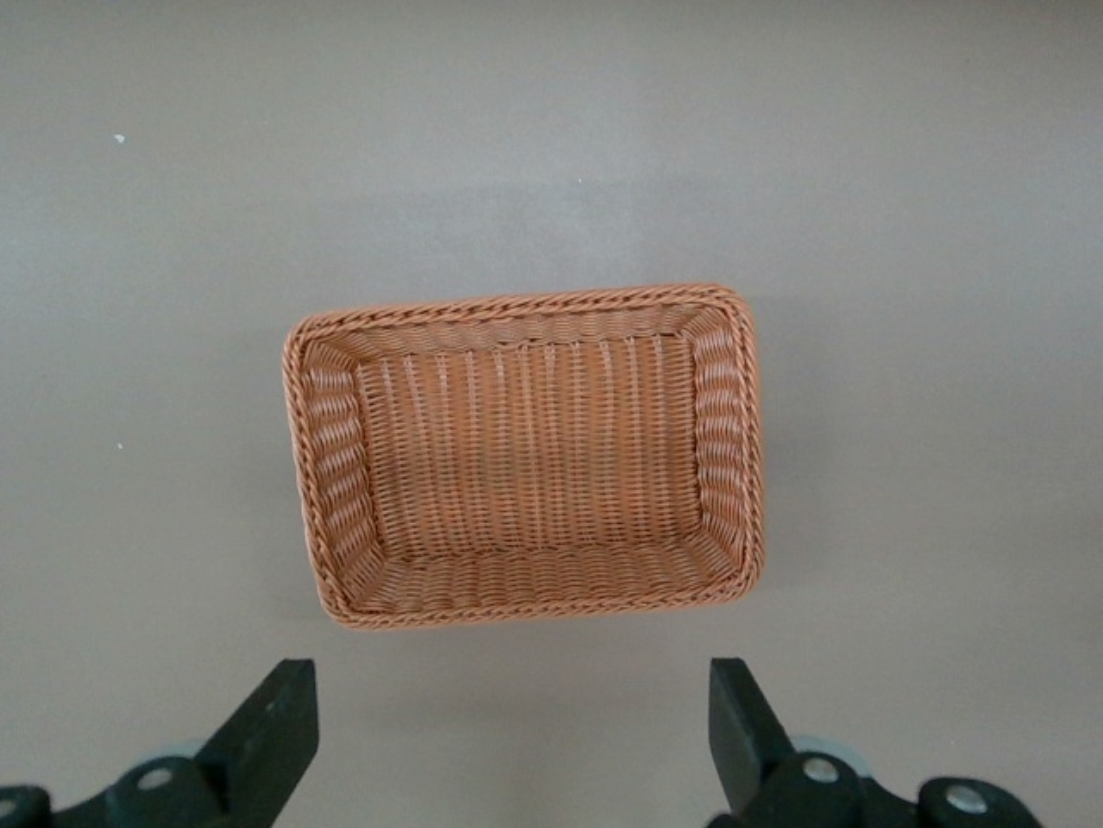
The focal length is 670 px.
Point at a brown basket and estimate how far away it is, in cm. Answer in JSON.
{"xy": [510, 456], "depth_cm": 55.0}
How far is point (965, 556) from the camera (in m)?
0.57
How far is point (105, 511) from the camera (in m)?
0.56
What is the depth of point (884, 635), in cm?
58.3
